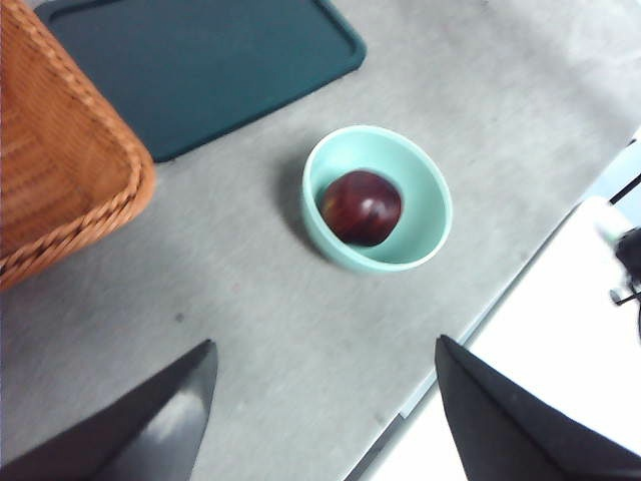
Does the bowl at pixel 375,149 need a bigger clear spot on the shelf than the apple before the robot sets it down? -> Yes
If a gripper can open just wide enough to grasp the apple, can it open wide enough to grasp the bowl at pixel 375,149? -> No
